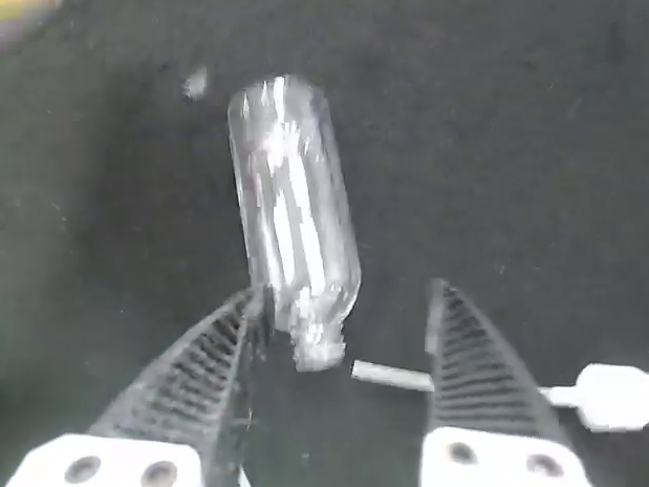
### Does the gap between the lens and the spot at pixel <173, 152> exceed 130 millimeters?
yes

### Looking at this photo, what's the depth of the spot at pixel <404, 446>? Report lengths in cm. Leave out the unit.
19.2

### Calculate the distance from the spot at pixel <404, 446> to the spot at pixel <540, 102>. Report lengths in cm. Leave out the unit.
16.0

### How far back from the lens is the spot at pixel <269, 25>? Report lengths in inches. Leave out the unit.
8.8

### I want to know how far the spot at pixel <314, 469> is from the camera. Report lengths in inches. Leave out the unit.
7.5

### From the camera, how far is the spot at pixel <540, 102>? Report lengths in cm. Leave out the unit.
21.6

